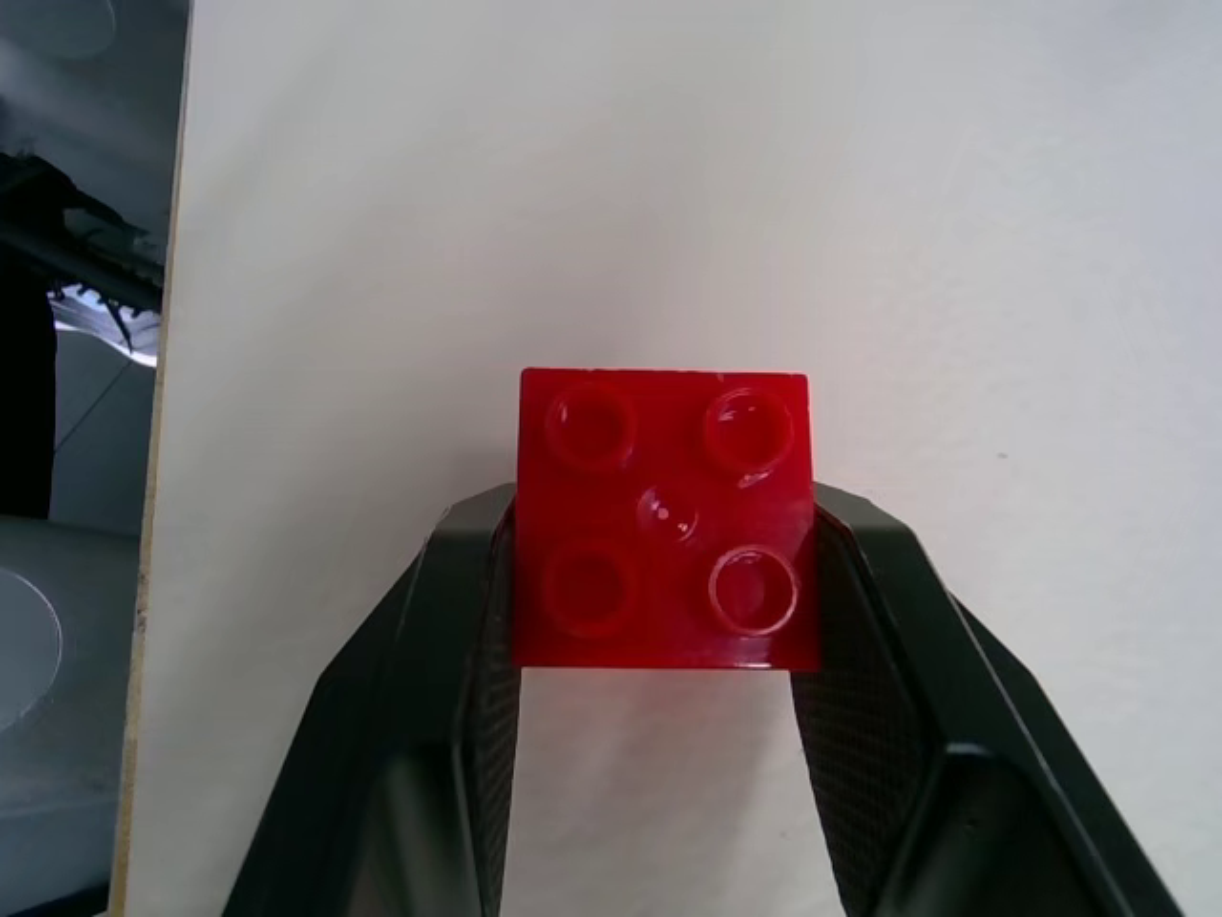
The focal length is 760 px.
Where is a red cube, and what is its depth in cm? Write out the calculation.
Position in the image: (663, 516)
Endpoints: (664, 667), (670, 371)
Size in the image = sqrt((670 - 664)**2 + (667 - 371)**2) = 296 px
Actual size ~ 3.2 cm
Distance = focal length * actual size / size in the image = 760 * 3.2 / 296 = 8.2 cm
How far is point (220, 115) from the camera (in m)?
0.14
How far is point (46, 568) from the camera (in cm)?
24.5
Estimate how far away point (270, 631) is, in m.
0.11
